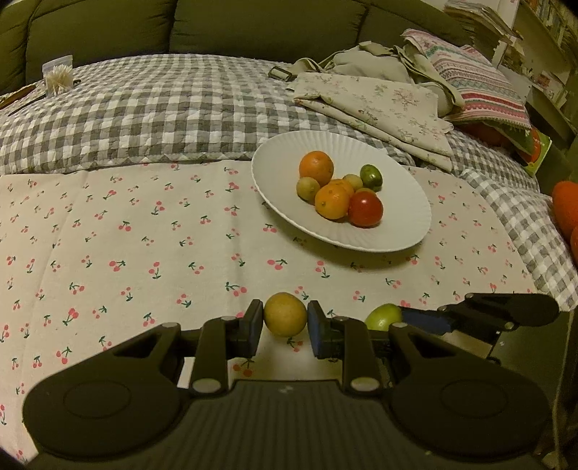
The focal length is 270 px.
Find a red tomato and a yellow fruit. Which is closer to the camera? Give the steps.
Red tomato: pixel (366, 208), depth ≈ 26.2 cm
Yellow fruit: pixel (284, 312), depth ≈ 13.9 cm
Depths: 13.9 < 26.2
Closer: yellow fruit
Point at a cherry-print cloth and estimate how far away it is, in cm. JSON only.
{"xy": [107, 255], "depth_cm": 21.4}
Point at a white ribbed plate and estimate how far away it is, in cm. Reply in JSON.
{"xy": [406, 221], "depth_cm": 28.1}
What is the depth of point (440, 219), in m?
0.332
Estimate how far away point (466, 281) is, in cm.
26.8
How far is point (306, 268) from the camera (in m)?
0.246
